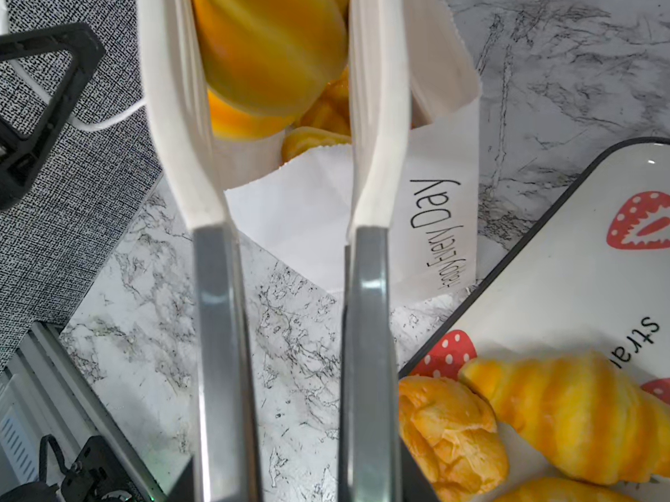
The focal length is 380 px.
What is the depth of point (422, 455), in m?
0.282
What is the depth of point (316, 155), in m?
0.135
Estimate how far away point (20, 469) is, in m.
0.490
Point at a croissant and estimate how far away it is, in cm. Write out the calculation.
Position in the image: (598, 426)
Endpoints: (553, 464), (622, 372)
Apparent size = √((622 - 553)² + (464 - 372)²) = 115 px
Physical size ≈ 7.6 cm
Distance from the camera = focal length × physical size / apparent size = 380 × 7.6 / 115 = 25.1 cm
